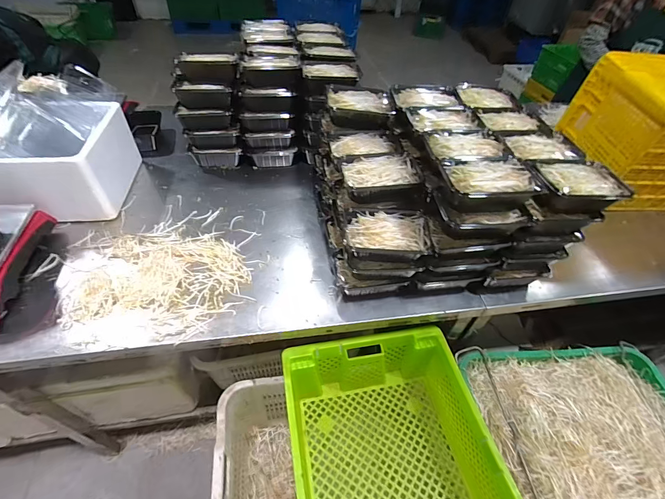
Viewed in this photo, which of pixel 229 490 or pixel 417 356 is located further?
pixel 417 356

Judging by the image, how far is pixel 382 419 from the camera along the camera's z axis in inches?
34.82

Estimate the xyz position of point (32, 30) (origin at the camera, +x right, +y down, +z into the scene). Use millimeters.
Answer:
(-1351, -984, 1505)

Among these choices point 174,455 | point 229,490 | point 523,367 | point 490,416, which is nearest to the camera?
point 229,490

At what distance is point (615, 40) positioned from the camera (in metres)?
1.448

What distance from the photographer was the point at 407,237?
708 millimetres

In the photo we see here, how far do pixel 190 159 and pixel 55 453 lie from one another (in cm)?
120.0

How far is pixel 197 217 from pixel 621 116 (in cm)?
125.8

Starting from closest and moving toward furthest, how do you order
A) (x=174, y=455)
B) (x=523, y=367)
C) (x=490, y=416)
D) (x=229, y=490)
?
(x=229, y=490) < (x=490, y=416) < (x=523, y=367) < (x=174, y=455)

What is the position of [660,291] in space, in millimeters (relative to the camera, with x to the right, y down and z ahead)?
(1056, 136, 1077)

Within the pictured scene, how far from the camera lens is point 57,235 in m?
0.887

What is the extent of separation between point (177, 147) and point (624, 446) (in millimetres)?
1635

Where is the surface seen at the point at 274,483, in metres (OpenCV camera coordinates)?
(-0.168, 0.680, 0.974)

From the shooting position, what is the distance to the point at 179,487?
3.949ft

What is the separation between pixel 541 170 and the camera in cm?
69.8

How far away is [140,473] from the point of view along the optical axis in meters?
1.221

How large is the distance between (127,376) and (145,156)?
0.725m

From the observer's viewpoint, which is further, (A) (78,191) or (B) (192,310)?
(A) (78,191)

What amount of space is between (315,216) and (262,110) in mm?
373

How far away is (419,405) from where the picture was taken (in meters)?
0.908

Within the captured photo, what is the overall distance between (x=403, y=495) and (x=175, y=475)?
2.971 ft

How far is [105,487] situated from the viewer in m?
1.192

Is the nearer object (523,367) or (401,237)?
(401,237)
